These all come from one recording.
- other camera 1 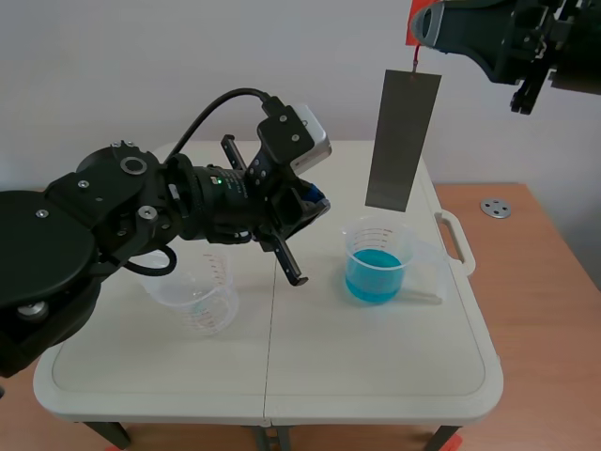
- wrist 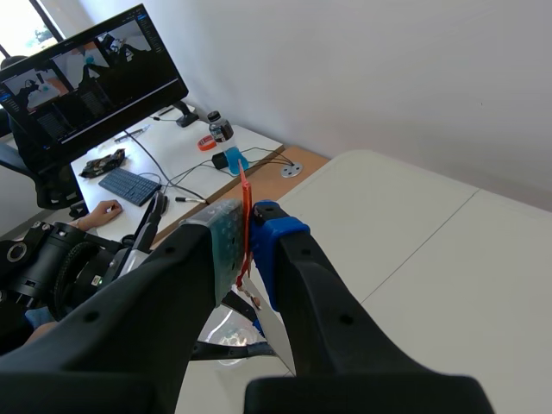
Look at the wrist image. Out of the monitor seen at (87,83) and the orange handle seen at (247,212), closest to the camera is the orange handle.
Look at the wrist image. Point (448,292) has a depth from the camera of 0.412 m.
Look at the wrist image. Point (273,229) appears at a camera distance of 0.103 m.
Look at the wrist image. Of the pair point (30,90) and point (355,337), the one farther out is point (30,90).
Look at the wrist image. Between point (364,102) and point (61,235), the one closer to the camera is point (61,235).
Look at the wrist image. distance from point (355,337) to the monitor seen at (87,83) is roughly 1.484 m
